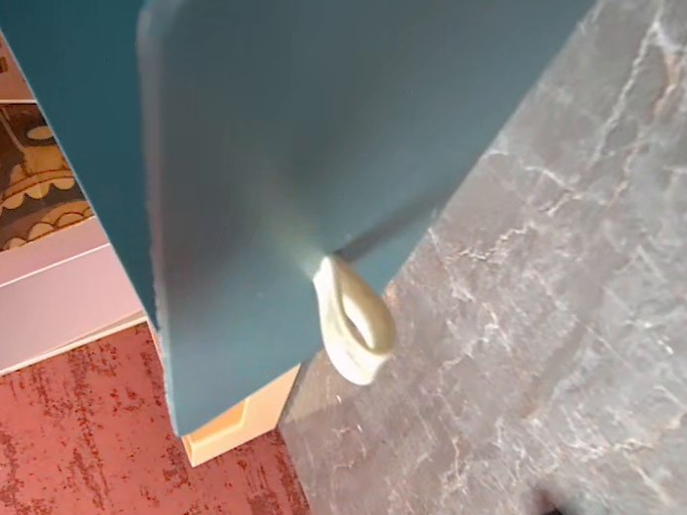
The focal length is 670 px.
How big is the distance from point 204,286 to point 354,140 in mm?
32

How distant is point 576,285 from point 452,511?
0.182 metres

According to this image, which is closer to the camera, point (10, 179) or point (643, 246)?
point (643, 246)

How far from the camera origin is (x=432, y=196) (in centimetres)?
13.4

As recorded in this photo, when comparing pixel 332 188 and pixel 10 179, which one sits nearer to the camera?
pixel 332 188

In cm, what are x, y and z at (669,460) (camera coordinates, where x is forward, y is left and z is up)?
(20.2, -9.1, -5.3)

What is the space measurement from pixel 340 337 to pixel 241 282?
0.091 feet

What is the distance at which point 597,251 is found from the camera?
0.656ft

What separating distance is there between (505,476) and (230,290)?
218 millimetres

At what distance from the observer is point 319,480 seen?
0.590 metres

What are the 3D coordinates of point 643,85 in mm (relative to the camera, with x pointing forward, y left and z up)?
(168, -72, 39)

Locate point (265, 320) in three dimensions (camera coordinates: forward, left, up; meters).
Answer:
(0.138, 0.017, -0.012)

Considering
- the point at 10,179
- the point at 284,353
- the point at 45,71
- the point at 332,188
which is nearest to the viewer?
the point at 332,188

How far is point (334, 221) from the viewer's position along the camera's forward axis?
113 millimetres

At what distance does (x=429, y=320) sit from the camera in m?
0.310

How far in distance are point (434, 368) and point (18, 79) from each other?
12.72 inches

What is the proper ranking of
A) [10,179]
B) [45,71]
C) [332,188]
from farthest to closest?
[10,179]
[45,71]
[332,188]

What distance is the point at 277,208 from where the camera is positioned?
0.091m

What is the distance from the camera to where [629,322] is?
0.652 ft

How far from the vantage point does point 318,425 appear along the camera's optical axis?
1.785 ft

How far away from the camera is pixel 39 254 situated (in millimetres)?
387

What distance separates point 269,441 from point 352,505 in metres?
0.242

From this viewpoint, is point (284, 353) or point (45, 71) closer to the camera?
point (284, 353)
